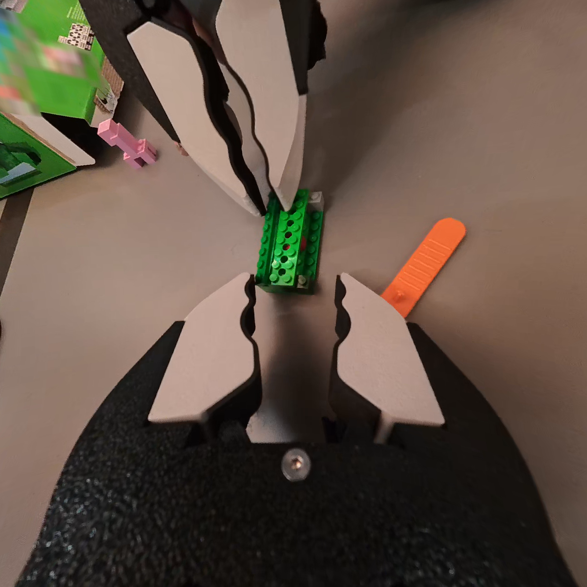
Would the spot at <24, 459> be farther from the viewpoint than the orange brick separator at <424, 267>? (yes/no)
Yes
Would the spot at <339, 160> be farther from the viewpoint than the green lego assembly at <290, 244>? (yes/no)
Yes
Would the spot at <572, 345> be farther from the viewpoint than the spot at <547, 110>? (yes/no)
No
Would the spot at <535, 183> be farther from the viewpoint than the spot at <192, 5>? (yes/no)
Yes
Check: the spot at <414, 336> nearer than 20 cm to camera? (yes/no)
Yes
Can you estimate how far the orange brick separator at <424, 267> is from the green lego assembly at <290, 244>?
7.4 cm
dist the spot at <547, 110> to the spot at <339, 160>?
11.8 cm
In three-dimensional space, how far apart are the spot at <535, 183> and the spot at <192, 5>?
18.8 cm
